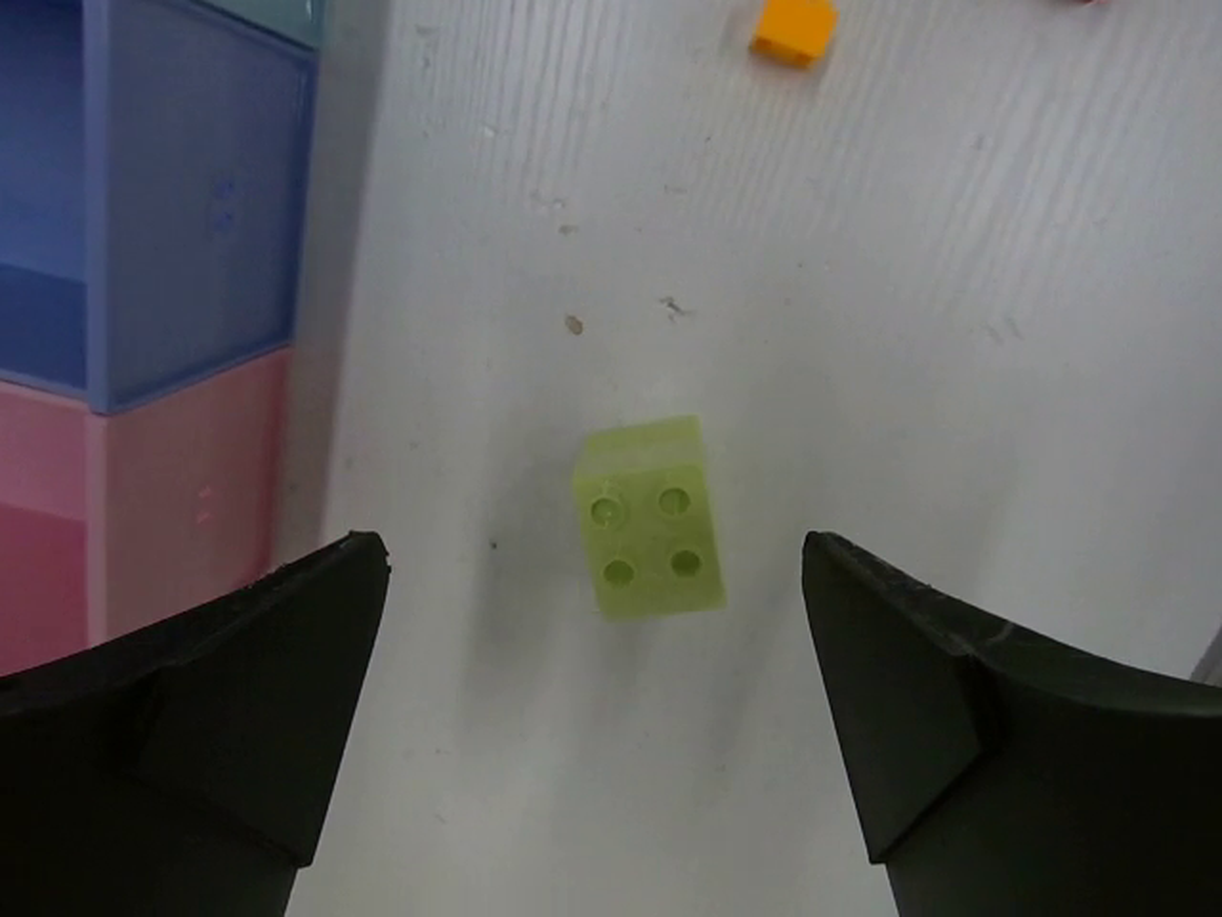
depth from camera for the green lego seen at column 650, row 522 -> The camera is 17.5 centimeters from the green lego seen at column 650, row 522.
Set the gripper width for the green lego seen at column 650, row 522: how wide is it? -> 3.0 centimeters, roughly.
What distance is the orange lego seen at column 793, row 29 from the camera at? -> 16.3 centimeters or so.
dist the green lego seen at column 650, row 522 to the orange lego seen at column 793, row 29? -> Approximately 11.4 centimeters.
